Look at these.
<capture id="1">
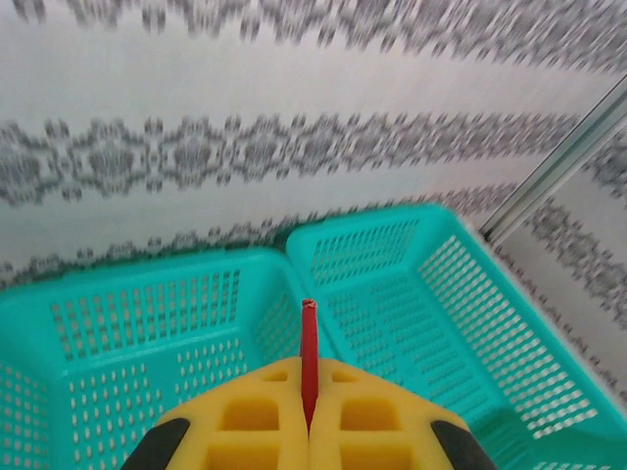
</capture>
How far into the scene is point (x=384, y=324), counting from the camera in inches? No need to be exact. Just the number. 20
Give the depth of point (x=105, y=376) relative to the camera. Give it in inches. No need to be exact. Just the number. 15
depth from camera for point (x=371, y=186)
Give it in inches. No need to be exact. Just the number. 18
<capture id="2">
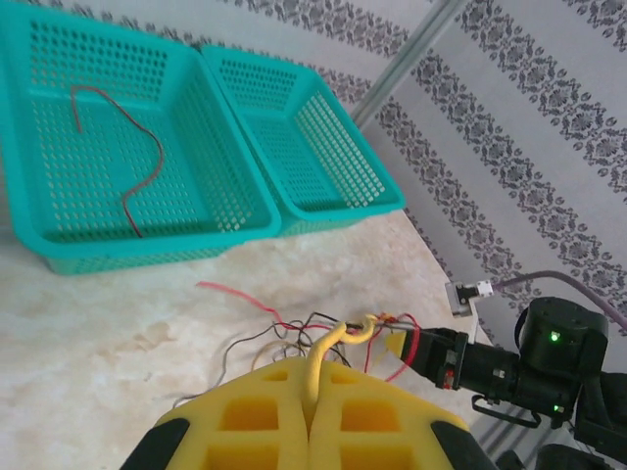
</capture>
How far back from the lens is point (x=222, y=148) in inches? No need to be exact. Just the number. 21
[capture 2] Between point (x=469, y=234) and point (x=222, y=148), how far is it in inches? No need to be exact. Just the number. 22
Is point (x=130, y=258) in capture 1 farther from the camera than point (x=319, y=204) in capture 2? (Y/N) N
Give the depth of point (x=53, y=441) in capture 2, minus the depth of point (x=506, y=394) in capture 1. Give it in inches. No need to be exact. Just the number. -6
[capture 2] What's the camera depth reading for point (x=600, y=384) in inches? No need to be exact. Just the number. 15
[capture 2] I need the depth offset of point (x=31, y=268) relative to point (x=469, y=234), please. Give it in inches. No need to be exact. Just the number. -17
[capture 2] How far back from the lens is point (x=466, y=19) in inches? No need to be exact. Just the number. 30
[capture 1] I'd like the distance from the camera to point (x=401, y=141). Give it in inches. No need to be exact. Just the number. 16
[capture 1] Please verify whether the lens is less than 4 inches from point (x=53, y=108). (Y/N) N
